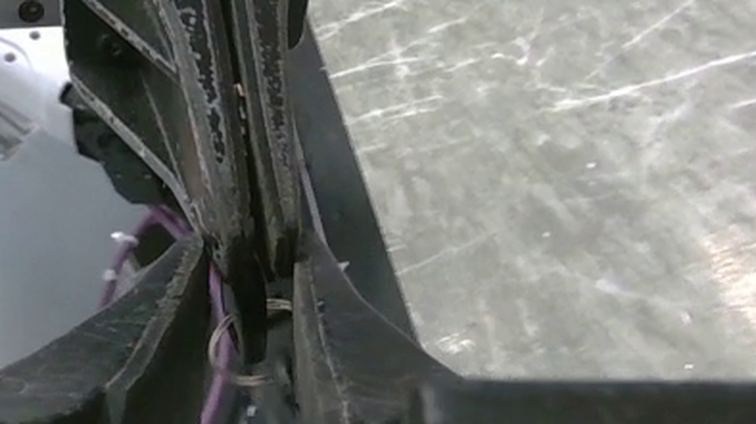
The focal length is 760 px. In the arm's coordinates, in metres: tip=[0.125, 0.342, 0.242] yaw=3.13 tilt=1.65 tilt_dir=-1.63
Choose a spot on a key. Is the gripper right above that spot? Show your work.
Key: at (254, 321)
Going straight down, the gripper lands at: (251, 246)
Offset right in the picture ≈ 0.000 m
Offset up in the picture ≈ -0.017 m
Picture right, in the arm's axes = (cos(yaw), sin(yaw)) = (cos(3.13), sin(3.13)) = (-1.000, 0.012)
Picture up, in the arm's axes = (-sin(yaw), cos(yaw)) = (-0.012, -1.000)
Move = offset right · picture right + offset up · picture up = 0.000 · (-1.000, 0.012) + (-0.017) · (-0.012, -1.000) = (0.000, 0.017) m
Goal = tip + move = (0.125, 0.342) + (0.000, 0.017) = (0.125, 0.359) m
Length of the move = √(0.000² + 0.017²) = 0.017 m
Lined up (within 0.02 m)? 0.017 < 0.02, so yes
